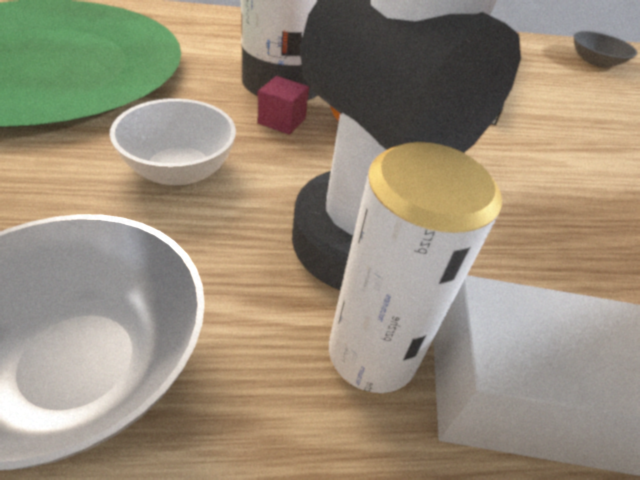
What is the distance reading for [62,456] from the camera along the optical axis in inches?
6.99

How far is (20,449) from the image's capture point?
0.663ft

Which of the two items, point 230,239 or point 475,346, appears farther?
point 230,239

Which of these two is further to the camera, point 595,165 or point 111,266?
point 595,165

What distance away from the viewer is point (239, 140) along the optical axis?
0.413 meters

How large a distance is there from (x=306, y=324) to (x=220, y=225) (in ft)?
0.338

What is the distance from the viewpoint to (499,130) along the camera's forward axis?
477 millimetres

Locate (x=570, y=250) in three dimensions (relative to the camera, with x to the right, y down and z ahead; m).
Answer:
(0.195, 0.008, 0.360)

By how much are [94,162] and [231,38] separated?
271mm

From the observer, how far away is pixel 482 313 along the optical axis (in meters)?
0.233

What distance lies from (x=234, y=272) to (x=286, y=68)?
0.230 metres

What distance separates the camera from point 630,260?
36.0 centimetres

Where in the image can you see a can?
[408, 260]

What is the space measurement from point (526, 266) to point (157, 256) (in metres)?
0.258

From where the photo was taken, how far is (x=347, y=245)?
0.288m

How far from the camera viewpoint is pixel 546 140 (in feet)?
1.554

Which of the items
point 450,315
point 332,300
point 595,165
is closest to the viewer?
point 450,315

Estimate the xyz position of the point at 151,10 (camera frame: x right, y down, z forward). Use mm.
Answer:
(-214, -292, 589)
